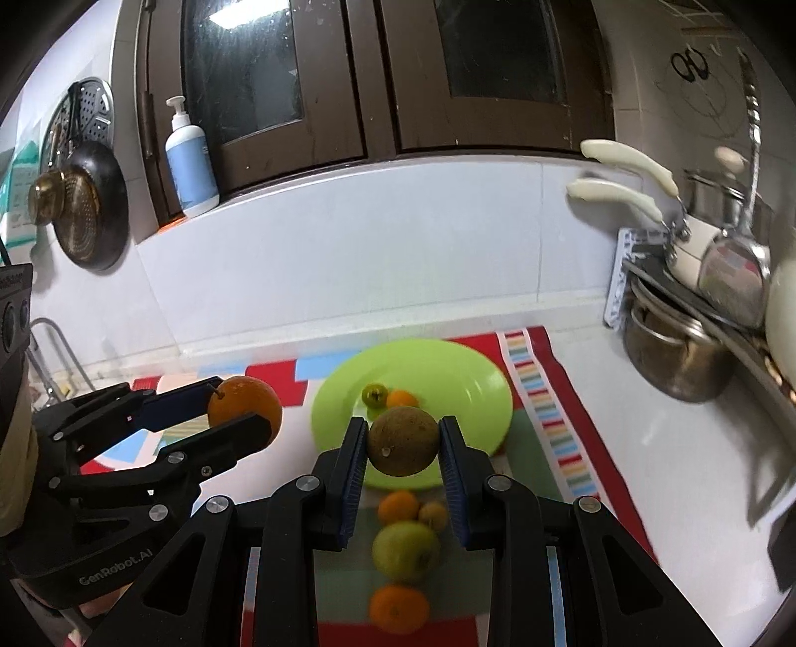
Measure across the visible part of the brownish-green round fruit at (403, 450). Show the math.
Real size ~ 2.6 cm
Opposite edges: (403, 406), (403, 476)
Size in the image = 476 - 406 = 70 px
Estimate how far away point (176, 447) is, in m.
0.088
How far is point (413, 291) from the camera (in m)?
0.407
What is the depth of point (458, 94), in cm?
31.1
